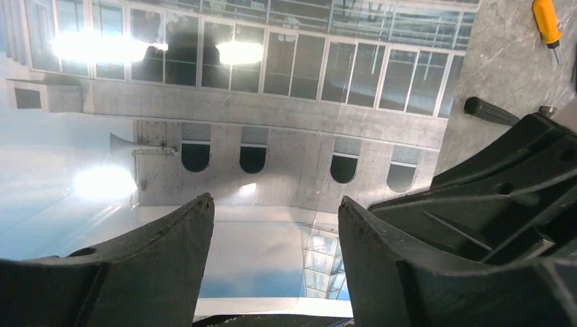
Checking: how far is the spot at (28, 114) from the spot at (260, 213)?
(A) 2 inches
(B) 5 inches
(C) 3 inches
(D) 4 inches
(B)
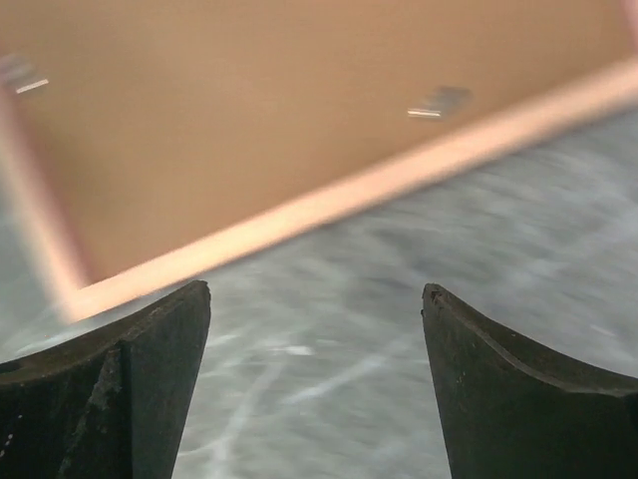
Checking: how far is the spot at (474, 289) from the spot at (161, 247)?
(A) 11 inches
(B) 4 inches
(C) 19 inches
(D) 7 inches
(D)
